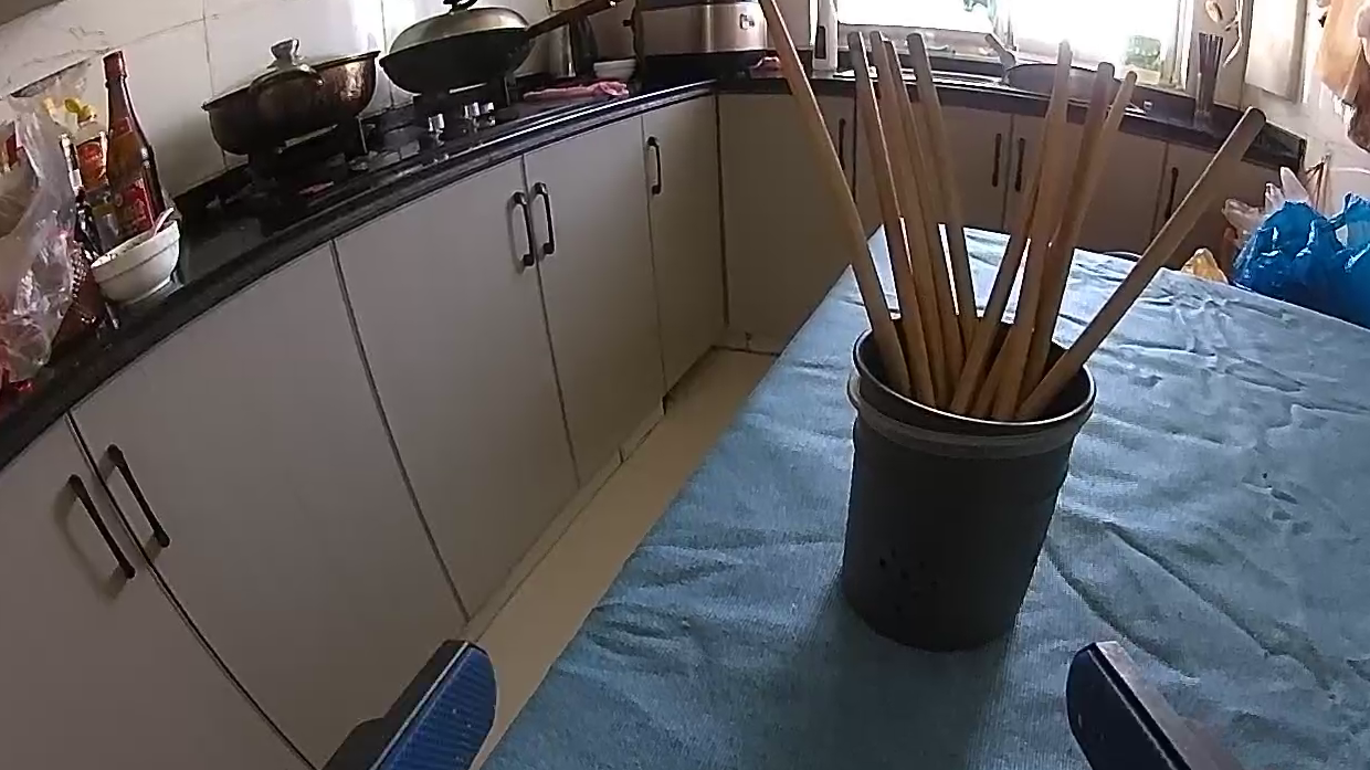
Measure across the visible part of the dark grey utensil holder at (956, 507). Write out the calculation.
Real size ≈ 7.0 cm
Edge pixels: (849, 485), (1051, 515)
Size in pixels = sqrt((1051 - 849)^2 + (515 - 485)^2) = 204 px
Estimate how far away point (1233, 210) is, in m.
1.127
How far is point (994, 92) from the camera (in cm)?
132.3
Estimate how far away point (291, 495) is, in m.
0.671
